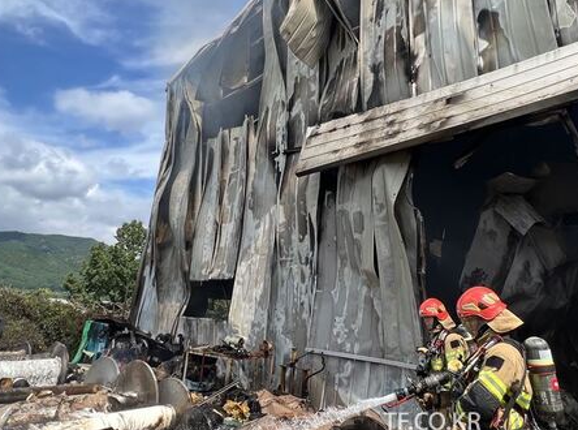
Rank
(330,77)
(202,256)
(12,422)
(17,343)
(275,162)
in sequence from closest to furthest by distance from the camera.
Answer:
(12,422)
(330,77)
(275,162)
(202,256)
(17,343)

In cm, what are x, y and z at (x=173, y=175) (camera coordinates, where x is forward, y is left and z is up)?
(1381, 309, 109)

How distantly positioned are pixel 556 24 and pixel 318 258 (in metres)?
4.58

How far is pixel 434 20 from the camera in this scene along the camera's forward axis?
19.6ft

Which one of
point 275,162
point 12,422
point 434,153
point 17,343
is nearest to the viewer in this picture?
point 12,422

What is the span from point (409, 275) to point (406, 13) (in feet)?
11.3

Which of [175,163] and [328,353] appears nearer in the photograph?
[328,353]

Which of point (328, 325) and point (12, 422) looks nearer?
point (12, 422)

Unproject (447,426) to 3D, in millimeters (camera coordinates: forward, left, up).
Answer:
(5302, -1716, -2291)

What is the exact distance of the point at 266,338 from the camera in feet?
30.2

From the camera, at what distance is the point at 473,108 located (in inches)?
207

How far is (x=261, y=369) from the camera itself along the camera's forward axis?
358 inches

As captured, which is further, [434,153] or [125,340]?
[125,340]

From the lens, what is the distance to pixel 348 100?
289 inches

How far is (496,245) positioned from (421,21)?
118 inches

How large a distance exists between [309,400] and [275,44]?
22.1 feet

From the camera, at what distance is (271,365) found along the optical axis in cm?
889

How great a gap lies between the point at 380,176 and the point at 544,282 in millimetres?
2370

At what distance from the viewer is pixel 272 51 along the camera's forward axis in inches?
397

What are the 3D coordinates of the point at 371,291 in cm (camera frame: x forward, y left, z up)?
(666, -112, -103)

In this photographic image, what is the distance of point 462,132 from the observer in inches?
216

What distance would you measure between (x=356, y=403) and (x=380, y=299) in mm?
1475

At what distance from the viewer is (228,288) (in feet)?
40.4
